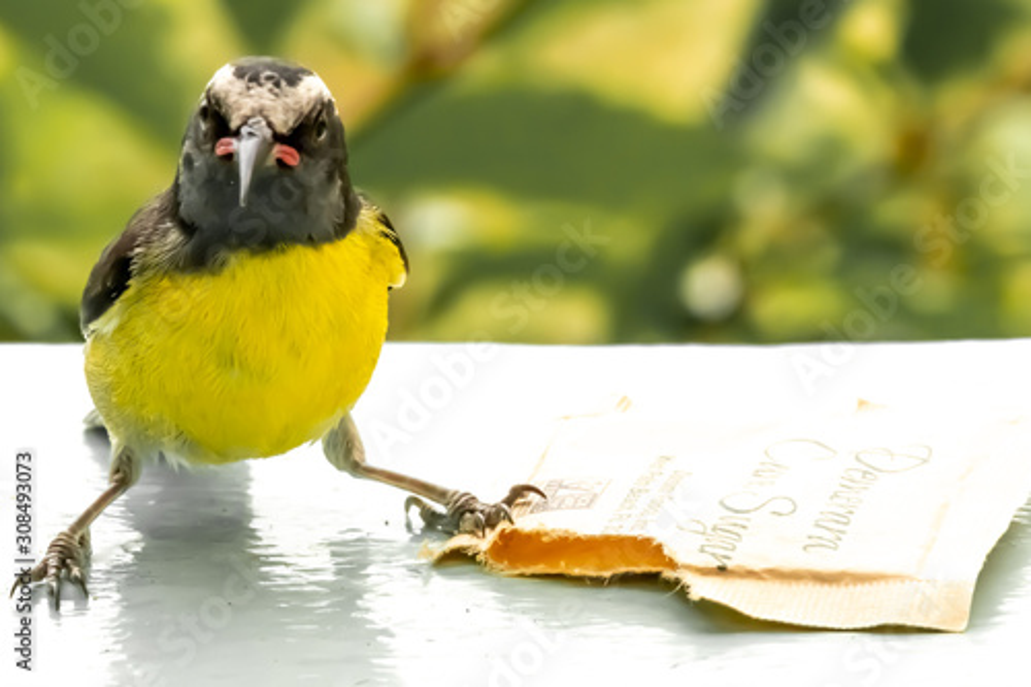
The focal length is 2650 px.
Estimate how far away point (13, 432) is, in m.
0.41
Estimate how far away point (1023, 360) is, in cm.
44.2
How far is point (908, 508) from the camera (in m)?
0.34
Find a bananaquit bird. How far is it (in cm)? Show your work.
Location: (246, 306)
Endpoints: (85, 591), (287, 62)
Apparent span = √((287 − 85)² + (591 − 62)²) = 566 px
Real span ≈ 7.4 cm
Depth = focal length × real span / apparent span = 2650 × 7.4 / 566 = 34.6 cm
